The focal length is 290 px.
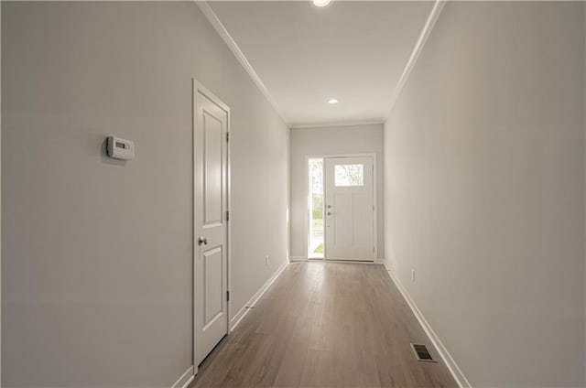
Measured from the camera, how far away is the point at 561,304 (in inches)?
39.5

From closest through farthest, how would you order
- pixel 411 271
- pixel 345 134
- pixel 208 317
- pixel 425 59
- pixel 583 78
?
pixel 583 78
pixel 208 317
pixel 425 59
pixel 411 271
pixel 345 134

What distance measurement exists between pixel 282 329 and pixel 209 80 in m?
2.27

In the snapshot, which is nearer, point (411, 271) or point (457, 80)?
point (457, 80)

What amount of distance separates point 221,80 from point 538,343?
105 inches

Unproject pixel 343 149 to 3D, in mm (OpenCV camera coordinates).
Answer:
(984, -860, 5602)

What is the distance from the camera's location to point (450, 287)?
6.73 ft

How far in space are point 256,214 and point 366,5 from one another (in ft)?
7.81

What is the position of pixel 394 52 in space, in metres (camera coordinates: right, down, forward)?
(1.01, -1.41, 2.89)

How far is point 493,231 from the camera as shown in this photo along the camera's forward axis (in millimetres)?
1444

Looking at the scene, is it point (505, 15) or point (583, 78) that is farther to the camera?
point (505, 15)

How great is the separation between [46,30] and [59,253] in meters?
0.80

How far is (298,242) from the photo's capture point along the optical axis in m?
5.70

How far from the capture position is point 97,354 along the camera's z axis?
48.3 inches

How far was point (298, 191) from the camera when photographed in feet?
18.8

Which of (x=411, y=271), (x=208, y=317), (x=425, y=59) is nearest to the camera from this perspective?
(x=208, y=317)

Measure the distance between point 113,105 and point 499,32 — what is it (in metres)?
1.83

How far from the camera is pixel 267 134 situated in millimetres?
4164

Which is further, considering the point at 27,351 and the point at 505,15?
the point at 505,15

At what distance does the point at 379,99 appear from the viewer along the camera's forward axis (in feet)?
14.0

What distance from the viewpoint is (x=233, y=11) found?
2232 millimetres

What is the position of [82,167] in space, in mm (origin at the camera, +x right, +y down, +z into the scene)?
(-840, -108, 1156)

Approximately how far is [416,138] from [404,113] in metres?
0.78
